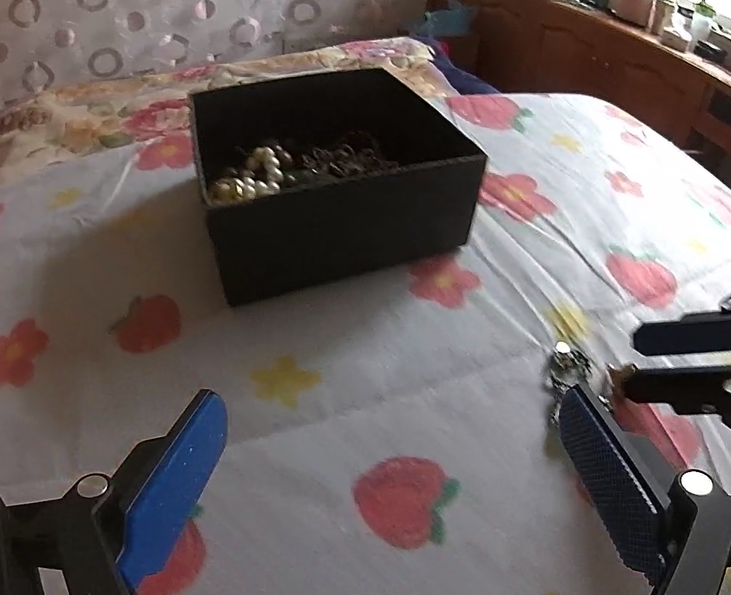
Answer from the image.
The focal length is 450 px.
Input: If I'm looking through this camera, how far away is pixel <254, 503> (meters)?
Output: 0.140 m
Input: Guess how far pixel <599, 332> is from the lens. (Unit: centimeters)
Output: 19.6 cm
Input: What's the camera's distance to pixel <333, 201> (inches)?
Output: 6.9 in
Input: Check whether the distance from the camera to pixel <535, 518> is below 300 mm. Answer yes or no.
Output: Yes
